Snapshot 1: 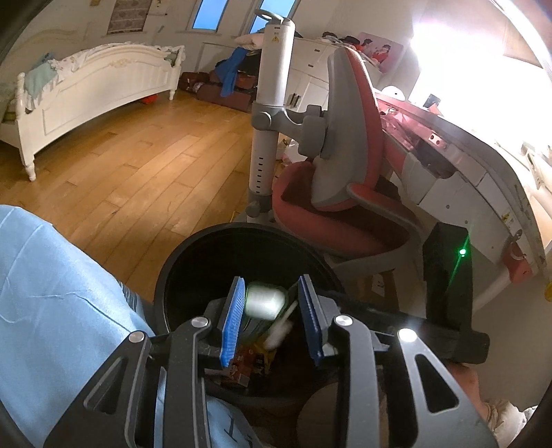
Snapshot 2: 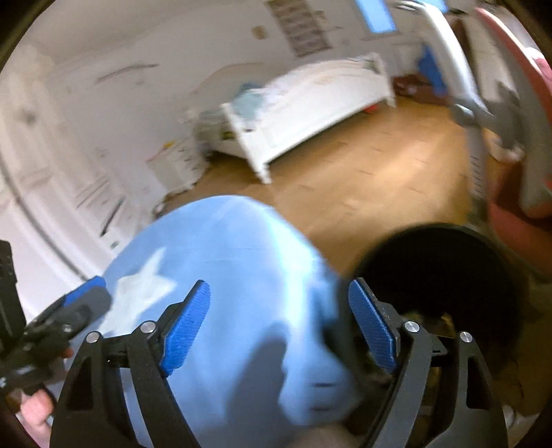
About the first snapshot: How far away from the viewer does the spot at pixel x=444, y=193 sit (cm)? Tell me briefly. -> Around 21.7 centimetres.
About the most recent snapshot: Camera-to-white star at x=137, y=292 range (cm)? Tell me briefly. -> It's about 29.0 centimetres away.
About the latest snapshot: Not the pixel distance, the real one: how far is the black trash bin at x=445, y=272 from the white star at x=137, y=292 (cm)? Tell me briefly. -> Around 53.8 centimetres.
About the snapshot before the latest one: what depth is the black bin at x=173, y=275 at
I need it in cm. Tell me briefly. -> It's 25.8 centimetres away.
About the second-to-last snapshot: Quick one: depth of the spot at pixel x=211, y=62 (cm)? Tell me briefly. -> Its depth is about 226.8 centimetres.
